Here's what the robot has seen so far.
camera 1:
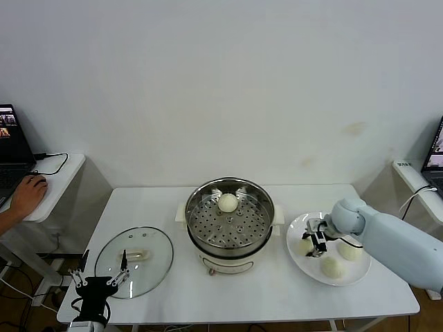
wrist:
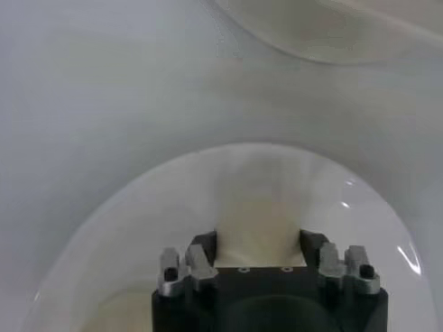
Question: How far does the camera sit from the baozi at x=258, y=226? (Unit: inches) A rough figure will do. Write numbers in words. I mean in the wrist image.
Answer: nine inches

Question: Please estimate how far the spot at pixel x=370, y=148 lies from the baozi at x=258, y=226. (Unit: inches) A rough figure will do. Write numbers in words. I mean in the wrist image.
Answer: five inches

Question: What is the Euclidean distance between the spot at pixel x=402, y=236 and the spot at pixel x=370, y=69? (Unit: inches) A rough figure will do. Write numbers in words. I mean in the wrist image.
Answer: six inches

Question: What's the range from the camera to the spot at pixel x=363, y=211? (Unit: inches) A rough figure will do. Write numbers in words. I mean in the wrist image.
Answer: nine inches

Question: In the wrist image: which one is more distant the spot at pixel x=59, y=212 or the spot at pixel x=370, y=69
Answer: the spot at pixel x=370, y=69

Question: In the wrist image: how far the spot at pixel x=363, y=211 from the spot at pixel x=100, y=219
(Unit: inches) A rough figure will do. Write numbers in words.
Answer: eight inches

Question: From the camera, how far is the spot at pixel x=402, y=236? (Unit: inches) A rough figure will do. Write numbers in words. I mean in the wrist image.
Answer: nine inches

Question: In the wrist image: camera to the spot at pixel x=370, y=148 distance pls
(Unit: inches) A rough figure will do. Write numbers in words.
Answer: ten inches

